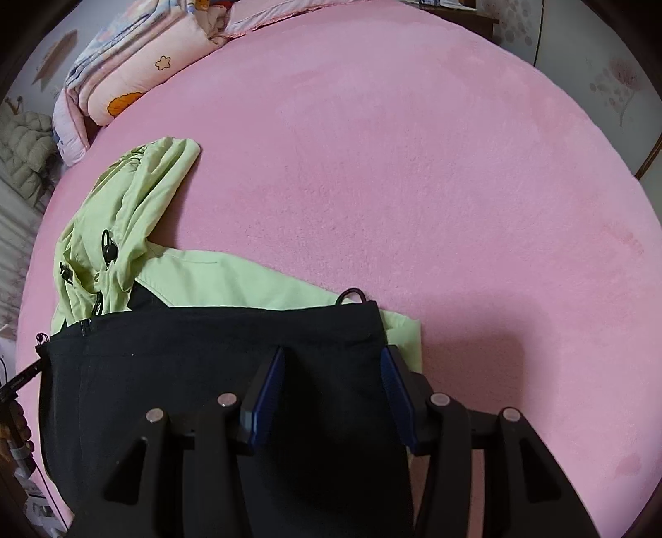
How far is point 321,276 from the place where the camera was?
0.152 m

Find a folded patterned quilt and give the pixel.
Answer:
(137, 70)

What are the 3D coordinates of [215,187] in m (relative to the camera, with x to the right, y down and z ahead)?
(-0.110, -0.092, 0.208)

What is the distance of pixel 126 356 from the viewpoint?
0.499ft

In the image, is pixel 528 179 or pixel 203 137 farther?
pixel 203 137

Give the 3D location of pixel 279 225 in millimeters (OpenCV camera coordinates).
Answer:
(-38, -42, 173)

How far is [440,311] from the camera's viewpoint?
0.130 m

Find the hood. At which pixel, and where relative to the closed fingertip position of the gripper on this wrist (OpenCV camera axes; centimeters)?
(123, 206), offset (-20.5, -11.3, 4.7)

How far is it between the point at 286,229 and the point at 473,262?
0.406ft

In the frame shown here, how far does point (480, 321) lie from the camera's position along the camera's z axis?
122mm

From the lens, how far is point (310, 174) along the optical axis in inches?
7.27

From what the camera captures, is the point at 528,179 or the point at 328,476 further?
the point at 528,179

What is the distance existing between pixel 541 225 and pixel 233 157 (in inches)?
10.86

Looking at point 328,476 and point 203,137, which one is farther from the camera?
point 203,137

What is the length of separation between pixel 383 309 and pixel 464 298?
4.7 cm

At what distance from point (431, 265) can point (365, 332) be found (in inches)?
2.23

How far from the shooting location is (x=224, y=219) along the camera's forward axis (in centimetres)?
18.8

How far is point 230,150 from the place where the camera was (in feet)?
0.740

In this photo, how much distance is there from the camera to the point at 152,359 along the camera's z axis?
14.6cm
